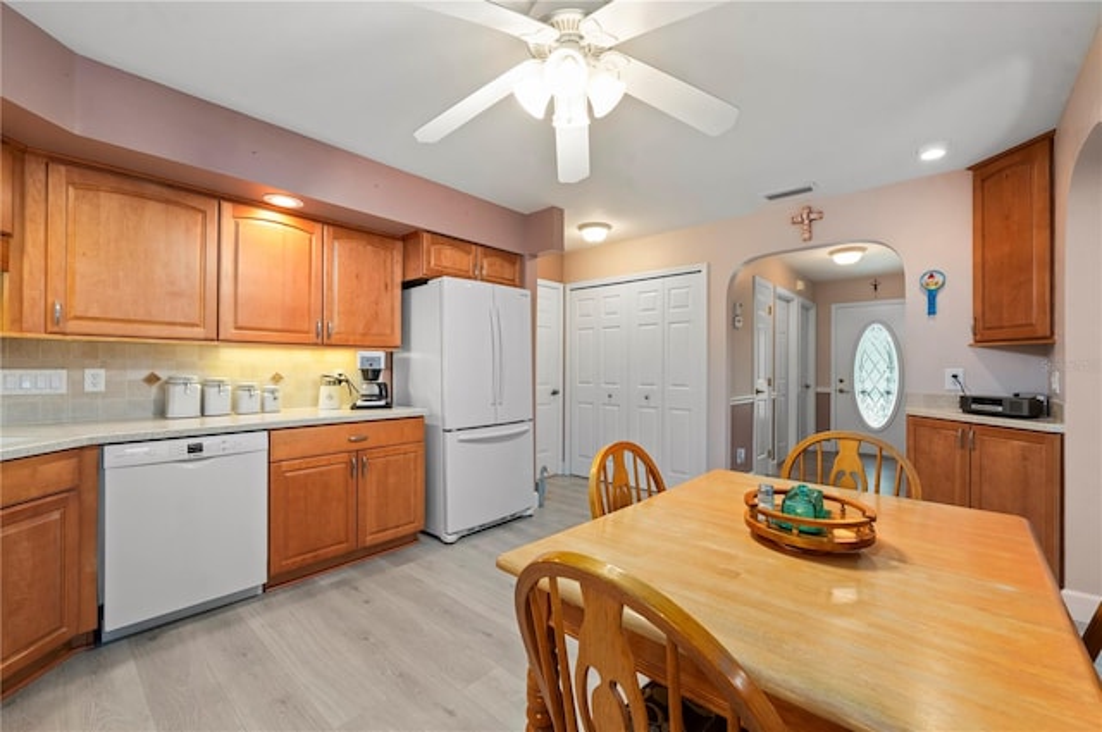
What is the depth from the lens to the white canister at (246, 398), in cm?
268.7
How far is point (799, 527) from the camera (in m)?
1.140
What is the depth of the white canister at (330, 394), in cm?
301.8
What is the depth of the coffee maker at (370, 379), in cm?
316.2
